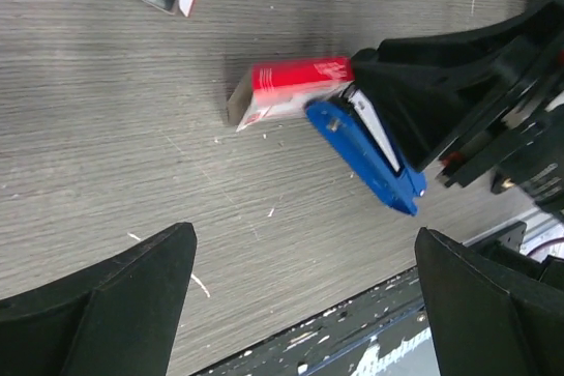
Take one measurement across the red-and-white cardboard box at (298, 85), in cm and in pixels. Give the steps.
Actual size ≈ 7.8 cm
Opposite edges: (227, 102), (352, 74)
Size in the image = √((352 − 227)² + (102 − 74)²) = 128 px
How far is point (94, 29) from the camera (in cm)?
18.8
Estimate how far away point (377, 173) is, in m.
0.297
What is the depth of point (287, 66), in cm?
22.7
